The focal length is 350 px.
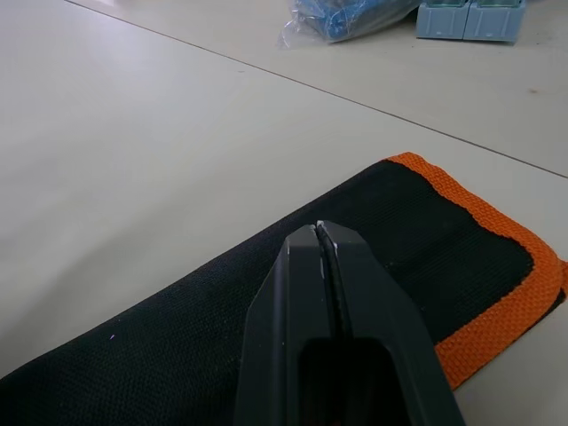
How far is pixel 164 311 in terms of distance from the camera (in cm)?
11.4

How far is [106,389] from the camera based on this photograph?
10.0 cm

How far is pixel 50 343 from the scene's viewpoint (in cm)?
12.1

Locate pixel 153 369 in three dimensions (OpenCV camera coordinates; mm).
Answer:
(-38, 46, 101)

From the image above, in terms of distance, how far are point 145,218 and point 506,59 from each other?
0.234 meters

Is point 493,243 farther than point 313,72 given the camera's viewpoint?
No

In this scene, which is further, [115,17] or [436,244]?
[115,17]

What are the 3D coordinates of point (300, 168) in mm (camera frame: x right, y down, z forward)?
(8, -21, 169)

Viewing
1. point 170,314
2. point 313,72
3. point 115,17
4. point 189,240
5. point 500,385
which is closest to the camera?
point 500,385

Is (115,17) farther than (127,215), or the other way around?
(115,17)

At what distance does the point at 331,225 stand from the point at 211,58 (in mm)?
215

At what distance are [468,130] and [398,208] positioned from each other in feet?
0.265

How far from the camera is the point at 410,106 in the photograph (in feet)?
0.642

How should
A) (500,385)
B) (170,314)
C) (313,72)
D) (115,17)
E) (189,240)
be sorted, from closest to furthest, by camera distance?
(500,385) < (170,314) < (189,240) < (313,72) < (115,17)

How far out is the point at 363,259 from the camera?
0.074 metres

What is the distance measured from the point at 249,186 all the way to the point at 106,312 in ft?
0.253

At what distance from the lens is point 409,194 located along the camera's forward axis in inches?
5.22

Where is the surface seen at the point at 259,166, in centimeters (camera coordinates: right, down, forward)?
(-1.2, -2.2, 17.2)

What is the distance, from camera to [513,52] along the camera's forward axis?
8.87 inches

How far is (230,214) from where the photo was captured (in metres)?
0.152

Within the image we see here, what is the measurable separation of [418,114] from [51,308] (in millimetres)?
193

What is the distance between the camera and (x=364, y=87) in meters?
0.214

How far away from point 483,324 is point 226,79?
208mm
